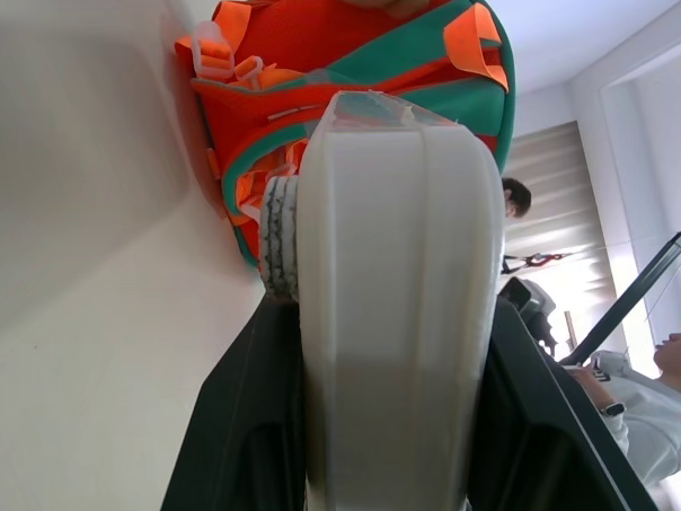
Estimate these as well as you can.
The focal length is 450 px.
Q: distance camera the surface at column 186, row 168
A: Roughly 23.6 cm from the viewpoint.
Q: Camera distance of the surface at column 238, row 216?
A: Approximately 27.6 cm.
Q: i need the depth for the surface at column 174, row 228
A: It's about 21.7 cm away.
